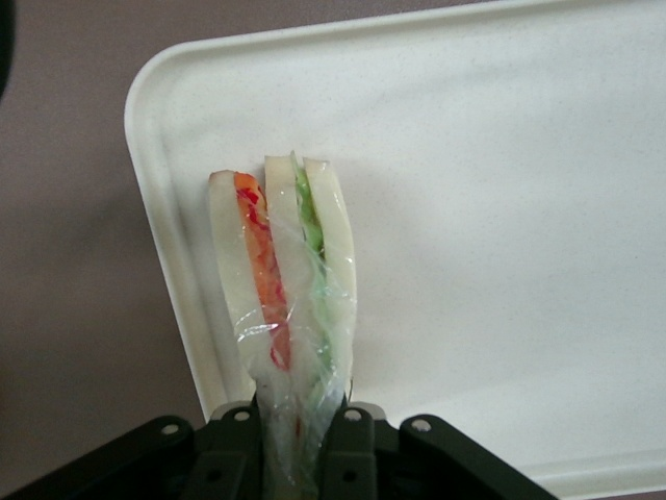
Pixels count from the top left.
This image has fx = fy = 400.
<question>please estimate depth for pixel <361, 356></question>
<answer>21.2 cm</answer>
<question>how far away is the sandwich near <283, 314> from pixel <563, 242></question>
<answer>14.6 cm</answer>
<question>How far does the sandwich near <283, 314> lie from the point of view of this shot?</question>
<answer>13.5 cm</answer>
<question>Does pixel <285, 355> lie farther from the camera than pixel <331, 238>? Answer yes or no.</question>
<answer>no</answer>
